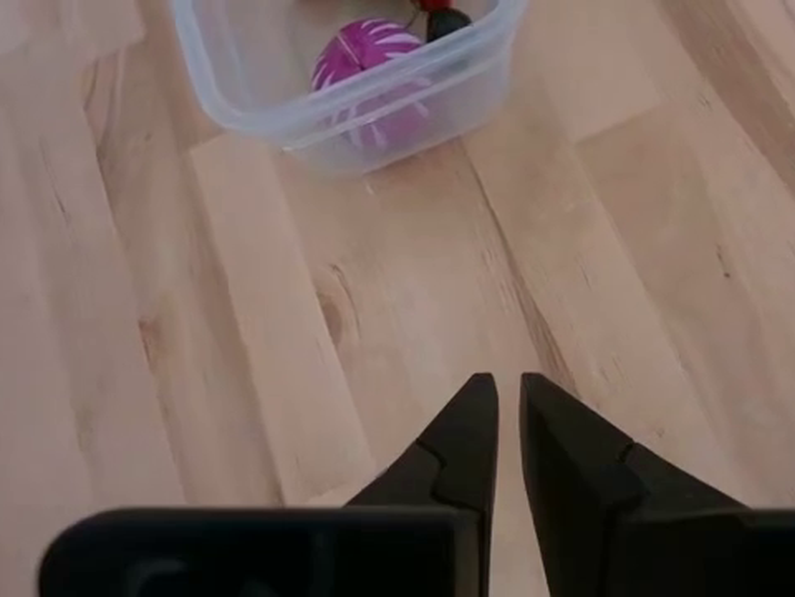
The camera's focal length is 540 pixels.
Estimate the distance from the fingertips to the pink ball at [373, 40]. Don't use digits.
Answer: Eighteen centimetres.
